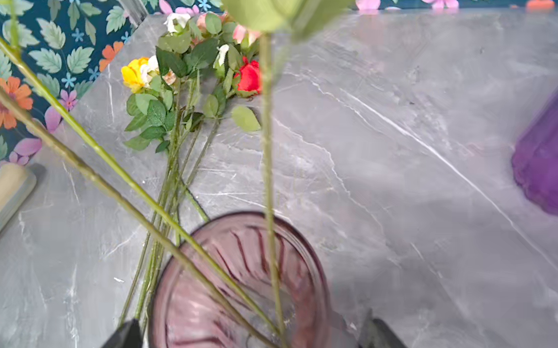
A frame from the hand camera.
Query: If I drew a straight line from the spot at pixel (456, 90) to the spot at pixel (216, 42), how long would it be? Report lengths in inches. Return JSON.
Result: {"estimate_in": 14.6}
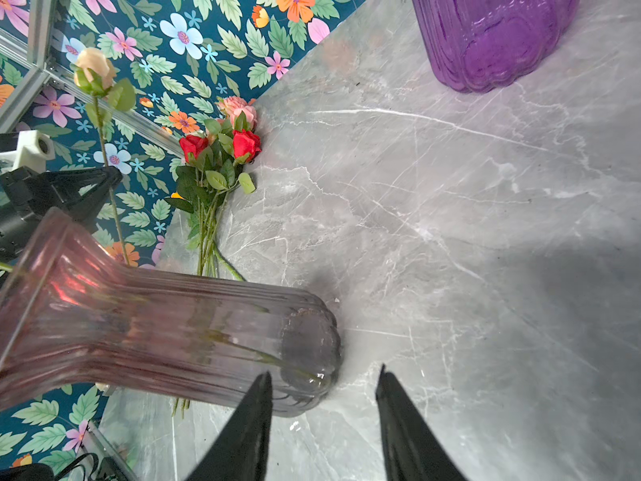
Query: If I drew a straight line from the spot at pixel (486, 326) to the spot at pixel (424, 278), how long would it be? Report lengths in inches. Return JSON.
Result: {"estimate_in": 2.0}
